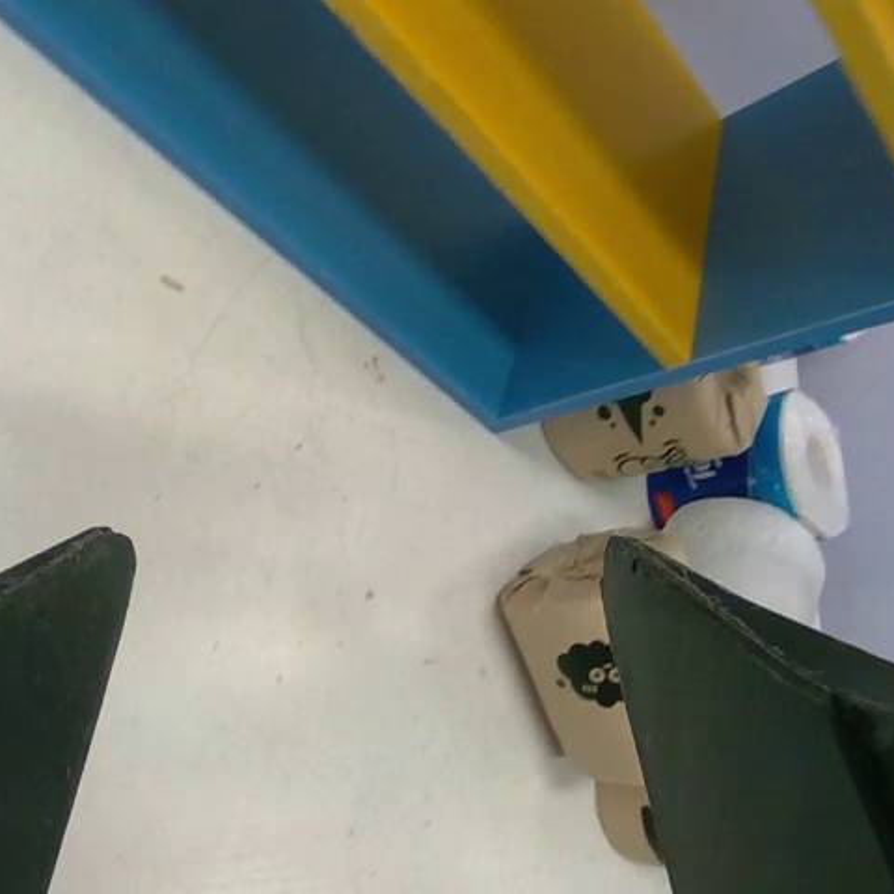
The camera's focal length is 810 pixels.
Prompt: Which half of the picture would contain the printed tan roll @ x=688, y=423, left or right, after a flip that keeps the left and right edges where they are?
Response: right

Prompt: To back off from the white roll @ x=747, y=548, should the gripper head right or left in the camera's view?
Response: left

